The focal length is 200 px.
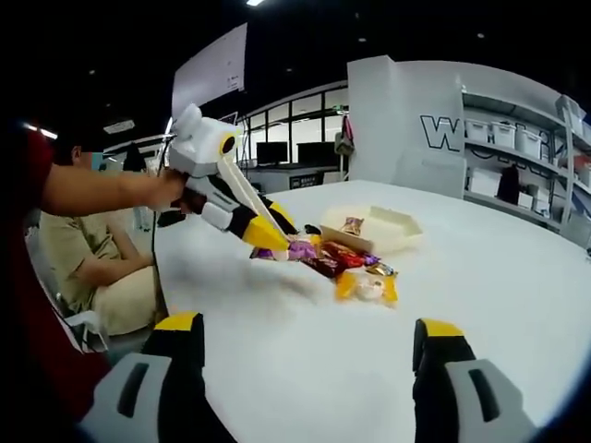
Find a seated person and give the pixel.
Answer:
(92, 268)

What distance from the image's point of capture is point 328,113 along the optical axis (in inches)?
132.31

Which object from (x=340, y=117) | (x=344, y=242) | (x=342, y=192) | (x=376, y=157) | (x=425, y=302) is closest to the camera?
(x=425, y=302)

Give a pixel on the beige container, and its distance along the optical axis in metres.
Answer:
[380,233], 0.390 metres

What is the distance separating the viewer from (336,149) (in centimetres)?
260.0

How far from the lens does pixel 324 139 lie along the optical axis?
3623 millimetres

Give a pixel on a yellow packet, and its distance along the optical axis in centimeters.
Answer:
[367,290], 21.0 centimeters

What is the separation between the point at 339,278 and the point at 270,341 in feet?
0.40

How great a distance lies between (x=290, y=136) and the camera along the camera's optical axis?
4.11 metres

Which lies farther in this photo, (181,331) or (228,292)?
(228,292)

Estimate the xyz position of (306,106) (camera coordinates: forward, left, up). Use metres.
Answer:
(3.612, 0.005, 2.698)

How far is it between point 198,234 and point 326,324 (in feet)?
1.21

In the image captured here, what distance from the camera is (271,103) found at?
396.2cm

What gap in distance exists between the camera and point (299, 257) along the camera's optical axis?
21.9 centimetres

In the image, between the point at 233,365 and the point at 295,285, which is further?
the point at 295,285

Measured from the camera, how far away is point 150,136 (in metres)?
3.53

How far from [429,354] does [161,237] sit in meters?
0.54

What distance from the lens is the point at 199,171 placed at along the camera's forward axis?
0.18 meters

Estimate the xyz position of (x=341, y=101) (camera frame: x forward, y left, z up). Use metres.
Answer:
(3.082, -0.663, 2.479)

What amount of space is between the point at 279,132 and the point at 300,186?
2632 millimetres

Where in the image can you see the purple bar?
(301, 249)
